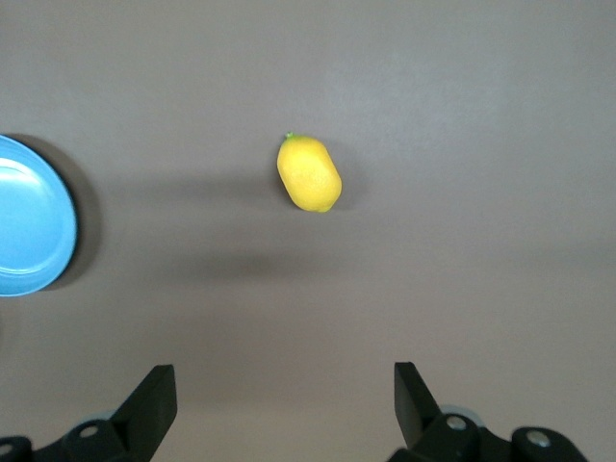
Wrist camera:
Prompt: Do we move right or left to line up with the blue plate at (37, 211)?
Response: left

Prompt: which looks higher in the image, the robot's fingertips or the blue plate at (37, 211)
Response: the blue plate at (37, 211)

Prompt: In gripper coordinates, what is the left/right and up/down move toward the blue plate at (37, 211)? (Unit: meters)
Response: left: 0.322 m, up: 0.052 m

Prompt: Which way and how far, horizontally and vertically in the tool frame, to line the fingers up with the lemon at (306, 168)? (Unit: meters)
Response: right: 0.009 m, up: 0.099 m

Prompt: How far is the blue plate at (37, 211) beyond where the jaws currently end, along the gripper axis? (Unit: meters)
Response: approximately 0.301 m

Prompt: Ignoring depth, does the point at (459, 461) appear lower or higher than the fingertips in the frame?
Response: lower

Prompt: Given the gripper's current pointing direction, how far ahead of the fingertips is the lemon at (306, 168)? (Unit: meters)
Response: approximately 0.233 m

